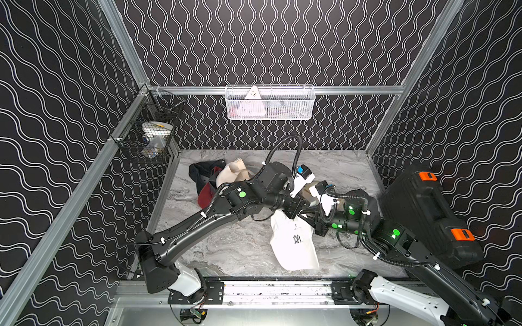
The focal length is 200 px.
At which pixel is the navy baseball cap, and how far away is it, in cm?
(202, 171), 99.6 cm
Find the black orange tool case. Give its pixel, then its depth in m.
(412, 192), 0.782 m
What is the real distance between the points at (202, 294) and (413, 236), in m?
0.633
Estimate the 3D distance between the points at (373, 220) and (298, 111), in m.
0.582
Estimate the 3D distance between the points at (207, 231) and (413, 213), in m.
0.767
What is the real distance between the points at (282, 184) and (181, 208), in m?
0.684
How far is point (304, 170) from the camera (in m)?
0.563
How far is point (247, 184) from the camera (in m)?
0.525
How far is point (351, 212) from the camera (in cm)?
49.3
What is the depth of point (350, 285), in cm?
77.2
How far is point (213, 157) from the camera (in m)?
1.204
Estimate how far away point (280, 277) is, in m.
0.813
